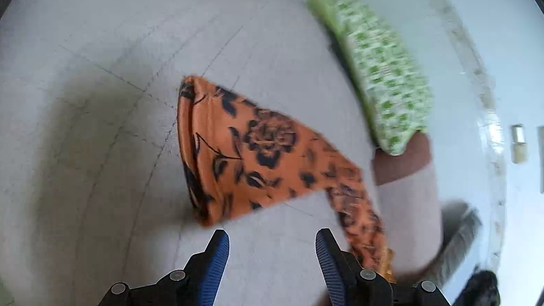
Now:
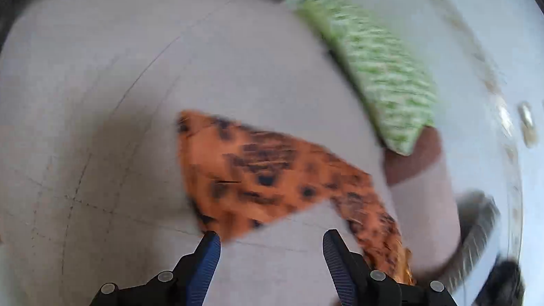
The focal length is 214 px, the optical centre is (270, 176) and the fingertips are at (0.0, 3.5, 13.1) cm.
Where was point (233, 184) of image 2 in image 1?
[235, 161]
